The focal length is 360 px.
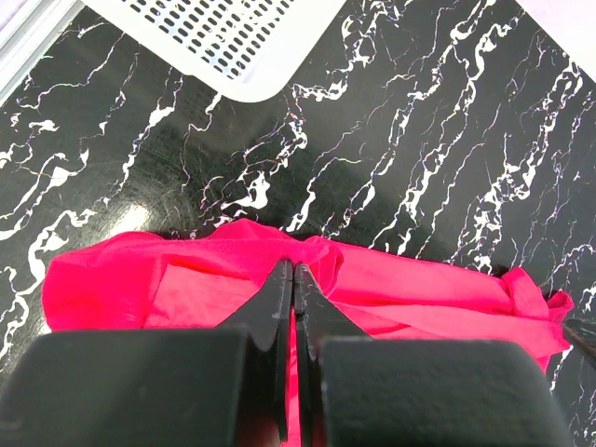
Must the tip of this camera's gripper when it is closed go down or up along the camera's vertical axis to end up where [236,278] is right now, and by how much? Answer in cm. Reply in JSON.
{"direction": "down", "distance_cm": 3.3}

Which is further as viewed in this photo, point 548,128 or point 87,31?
point 548,128

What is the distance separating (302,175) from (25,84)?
27.4cm

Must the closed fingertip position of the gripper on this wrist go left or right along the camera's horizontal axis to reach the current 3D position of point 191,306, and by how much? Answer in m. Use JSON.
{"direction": "left", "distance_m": 0.105}

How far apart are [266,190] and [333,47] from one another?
181 millimetres

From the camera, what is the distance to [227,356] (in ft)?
0.105

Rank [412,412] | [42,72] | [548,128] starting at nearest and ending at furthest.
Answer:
[412,412]
[42,72]
[548,128]

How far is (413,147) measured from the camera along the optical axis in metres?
0.436

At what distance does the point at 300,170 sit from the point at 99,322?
24.5cm

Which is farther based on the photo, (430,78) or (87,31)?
(430,78)

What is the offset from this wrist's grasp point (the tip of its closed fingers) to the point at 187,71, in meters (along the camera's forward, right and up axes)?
(0.120, -0.081, 0.136)

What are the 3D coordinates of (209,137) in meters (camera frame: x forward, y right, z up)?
(0.373, -0.093, 0.092)

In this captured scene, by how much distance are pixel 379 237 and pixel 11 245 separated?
0.369 m

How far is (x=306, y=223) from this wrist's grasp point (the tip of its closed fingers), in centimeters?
25.3

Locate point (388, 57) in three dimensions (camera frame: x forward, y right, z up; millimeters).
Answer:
(427, 106, 201)

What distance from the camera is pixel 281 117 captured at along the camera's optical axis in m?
0.393

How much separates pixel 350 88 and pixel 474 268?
27.2 cm

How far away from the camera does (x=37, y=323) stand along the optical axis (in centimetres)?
33.3

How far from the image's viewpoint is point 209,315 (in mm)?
362

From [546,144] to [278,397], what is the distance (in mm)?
570

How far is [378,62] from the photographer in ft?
1.390

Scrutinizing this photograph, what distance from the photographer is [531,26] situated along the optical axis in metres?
0.483

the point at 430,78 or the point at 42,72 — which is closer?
the point at 42,72

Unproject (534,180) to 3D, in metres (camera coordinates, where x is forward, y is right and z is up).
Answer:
(0.485, 0.316, 0.063)

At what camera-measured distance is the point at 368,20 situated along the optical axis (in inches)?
16.56

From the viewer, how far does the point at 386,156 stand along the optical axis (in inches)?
16.80

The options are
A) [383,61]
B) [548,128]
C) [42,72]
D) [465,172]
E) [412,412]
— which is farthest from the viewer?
[548,128]
